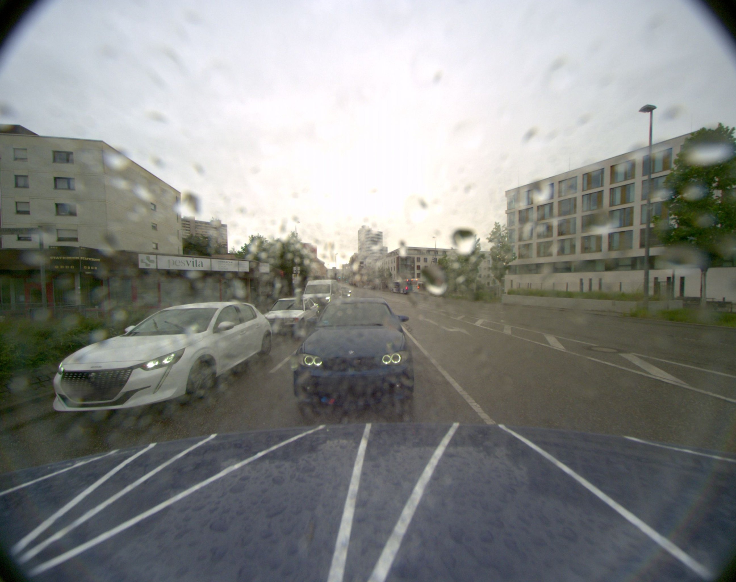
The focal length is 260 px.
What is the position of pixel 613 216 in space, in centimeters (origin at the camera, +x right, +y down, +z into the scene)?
(3596, -1131, 3805)

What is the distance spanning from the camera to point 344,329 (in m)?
5.67

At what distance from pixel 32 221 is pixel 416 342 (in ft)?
137

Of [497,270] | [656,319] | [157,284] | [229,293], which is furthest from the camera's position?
[497,270]

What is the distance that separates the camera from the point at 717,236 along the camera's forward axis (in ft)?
32.9

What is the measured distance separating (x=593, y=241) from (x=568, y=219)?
205 inches

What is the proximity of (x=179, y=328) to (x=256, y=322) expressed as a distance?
1525mm

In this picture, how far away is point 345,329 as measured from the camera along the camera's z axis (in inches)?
222

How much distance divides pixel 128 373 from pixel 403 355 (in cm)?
356

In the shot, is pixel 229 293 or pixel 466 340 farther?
pixel 229 293

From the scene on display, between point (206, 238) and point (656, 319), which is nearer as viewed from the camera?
point (656, 319)

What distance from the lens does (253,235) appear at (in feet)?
147

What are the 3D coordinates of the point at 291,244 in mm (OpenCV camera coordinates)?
(-13767, -8679, 45543)

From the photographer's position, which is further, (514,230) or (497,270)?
(514,230)

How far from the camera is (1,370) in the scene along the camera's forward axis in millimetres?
4135

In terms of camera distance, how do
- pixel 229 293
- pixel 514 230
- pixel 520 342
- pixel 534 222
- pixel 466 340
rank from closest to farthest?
1. pixel 520 342
2. pixel 466 340
3. pixel 229 293
4. pixel 534 222
5. pixel 514 230

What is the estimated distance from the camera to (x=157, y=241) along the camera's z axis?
3664cm

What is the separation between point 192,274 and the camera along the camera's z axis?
18.1 metres

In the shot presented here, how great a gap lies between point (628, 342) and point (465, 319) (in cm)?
643

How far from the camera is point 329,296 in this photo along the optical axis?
681 inches

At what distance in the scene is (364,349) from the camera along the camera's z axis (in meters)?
3.66

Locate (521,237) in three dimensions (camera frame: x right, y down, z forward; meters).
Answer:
(28.94, -10.64, 49.17)

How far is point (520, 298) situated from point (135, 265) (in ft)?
85.5
